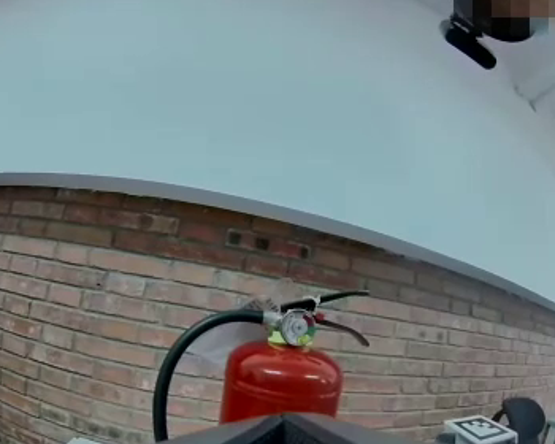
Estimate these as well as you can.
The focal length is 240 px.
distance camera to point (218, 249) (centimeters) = 63.0
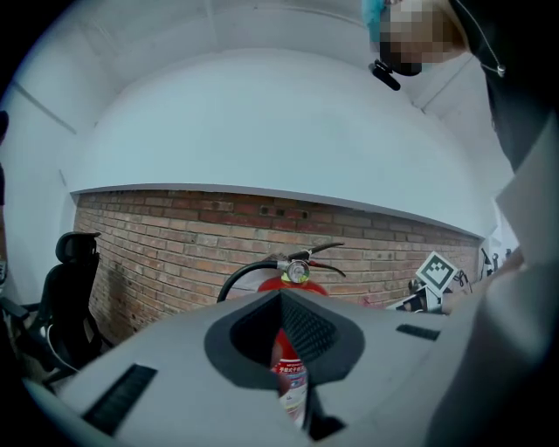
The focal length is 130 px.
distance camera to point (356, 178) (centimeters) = 51.2
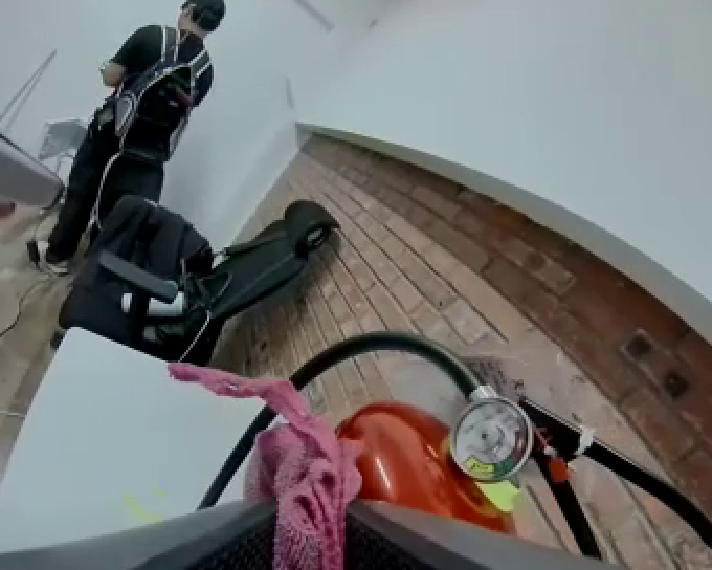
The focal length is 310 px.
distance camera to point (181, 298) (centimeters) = 103.8
